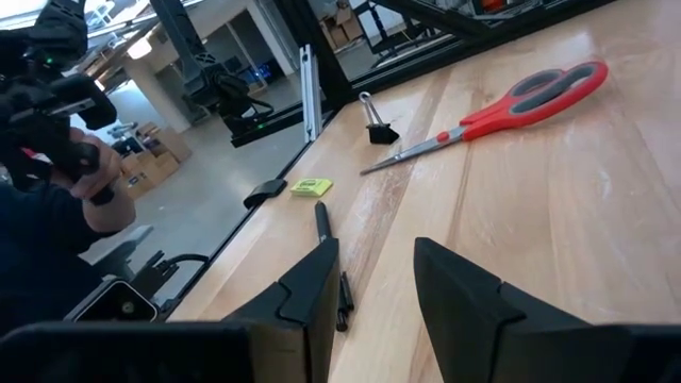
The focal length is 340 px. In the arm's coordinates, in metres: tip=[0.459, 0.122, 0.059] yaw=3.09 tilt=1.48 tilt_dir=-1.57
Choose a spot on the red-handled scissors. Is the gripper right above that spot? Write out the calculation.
Red-handled scissors: pixel (509, 104)
Going straight down, the gripper lands at: (449, 375)
Error right in the image ~ 0.109 m
Error up in the image ~ 0.177 m
Image right, in the arm's axes = (cos(yaw), sin(yaw)) = (cos(3.09), sin(3.09)) = (-0.999, 0.052)
Image up, in the arm's axes = (-sin(yaw), cos(yaw)) = (-0.052, -0.999)
Move = error right * image right + error up * image up = 0.109 * (-0.999, 0.052) + 0.177 * (-0.052, -0.999) = (-0.118, -0.171) m
Goal = tip + move = (0.459, 0.122) + (-0.118, -0.171) = (0.341, -0.049) m
Length of the move = sqrt((-0.118)**2 + (-0.171)**2) = 0.208 m
Lined up (within 0.02 m)? 0.208 >= 0.02, so no
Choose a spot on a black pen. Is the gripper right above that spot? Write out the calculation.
Black pen: pixel (322, 222)
Going straight down, the gripper lands at: (449, 375)
Error right in the image ~ -0.058 m
Error up in the image ~ 0.140 m
Image right, in the arm's axes = (cos(yaw), sin(yaw)) = (cos(3.09), sin(3.09)) = (-0.999, 0.052)
Image up, in the arm's axes = (-sin(yaw), cos(yaw)) = (-0.052, -0.999)
Move = error right * image right + error up * image up = -0.058 * (-0.999, 0.052) + 0.140 * (-0.052, -0.999) = (0.051, -0.143) m
Goal = tip + move = (0.459, 0.122) + (0.051, -0.143) = (0.510, -0.021) m
Length of the move = sqrt(0.051**2 + (-0.143)**2) = 0.152 m
Lined up (within 0.02 m)? 0.152 >= 0.02, so no
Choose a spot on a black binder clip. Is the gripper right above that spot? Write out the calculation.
Black binder clip: pixel (375, 129)
Going straight down, the gripper lands at: (449, 375)
Error right in the image ~ 0.005 m (measured parallel to the ground, though from here the point appears left of the landing spot)
Error up in the image ~ 0.258 m
Image right, in the arm's axes = (cos(yaw), sin(yaw)) = (cos(3.09), sin(3.09)) = (-0.999, 0.052)
Image up, in the arm's axes = (-sin(yaw), cos(yaw)) = (-0.052, -0.999)
Move = error right * image right + error up * image up = 0.005 * (-0.999, 0.052) + 0.258 * (-0.052, -0.999) = (-0.018, -0.257) m
Goal = tip + move = (0.459, 0.122) + (-0.018, -0.257) = (0.441, -0.135) m
Length of the move = sqrt((-0.018)**2 + (-0.257)**2) = 0.258 m
Lined up (within 0.02 m)? 0.258 >= 0.02, so no
